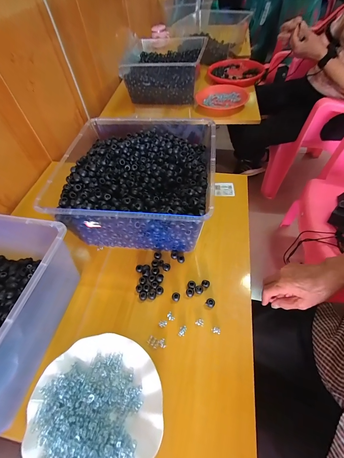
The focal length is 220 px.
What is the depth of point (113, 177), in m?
0.42
